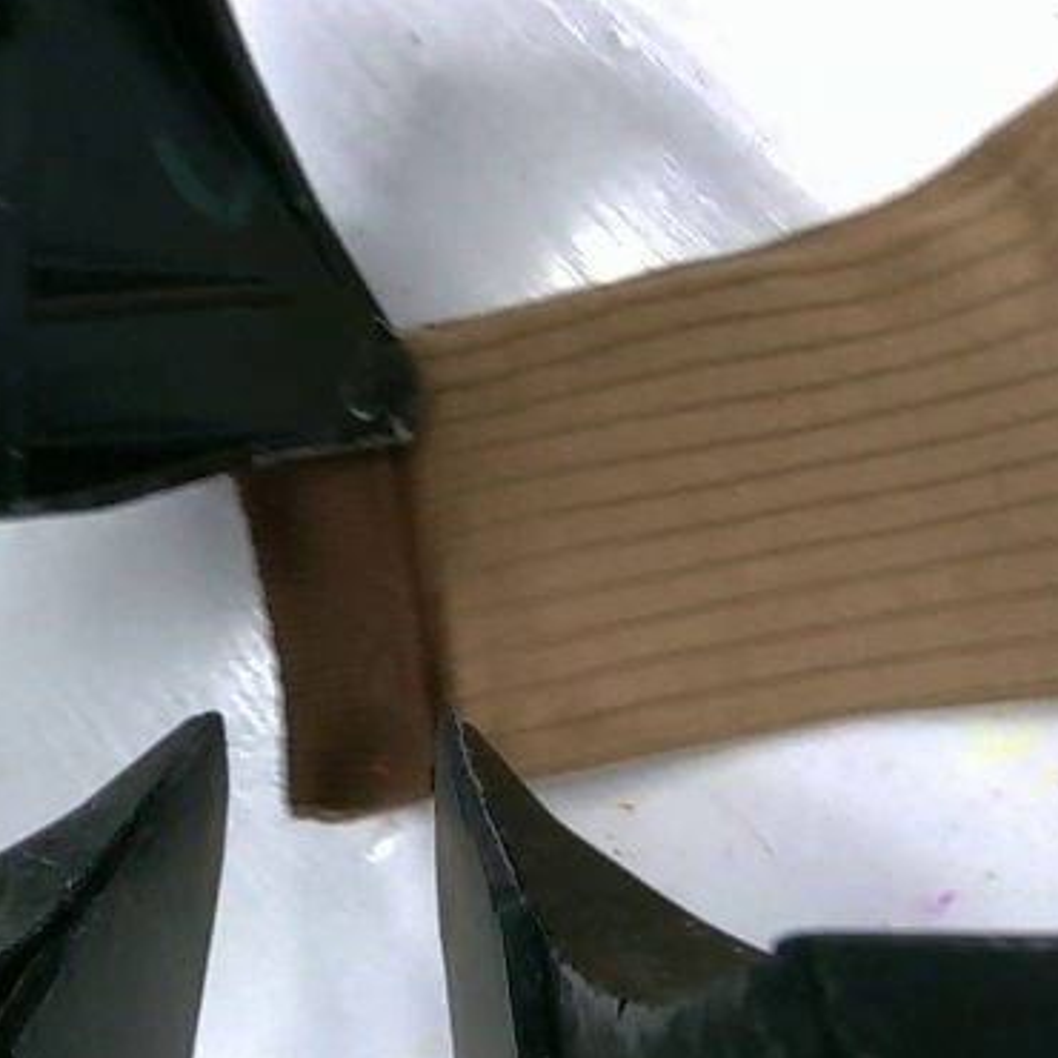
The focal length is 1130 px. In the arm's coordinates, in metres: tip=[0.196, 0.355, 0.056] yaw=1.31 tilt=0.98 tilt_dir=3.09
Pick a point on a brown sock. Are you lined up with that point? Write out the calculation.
Brown sock: pixel (905, 456)
Where the gripper would land if lowered vertically: (398, 738)
Gap right in the image: about 0.078 m
Gap up in the image: about 0.044 m
Image right, in the arm's axes = (cos(yaw), sin(yaw)) = (cos(1.31), sin(1.31)) = (0.258, 0.966)
Image up, in the arm's axes = (-sin(yaw), cos(yaw)) = (-0.966, 0.258)
Move = gap right * image right + gap up * image up = 0.078 * (0.258, 0.966) + 0.044 * (-0.966, 0.258) = (-0.022, 0.087) m
Goal = tip + move = (0.196, 0.355) + (-0.022, 0.087) = (0.174, 0.442) m
Distance to move = sqrt((-0.022)^2 + 0.087^2) = 0.090 m
Lined up (within 0.02 m)? 0.090 >= 0.02, so no
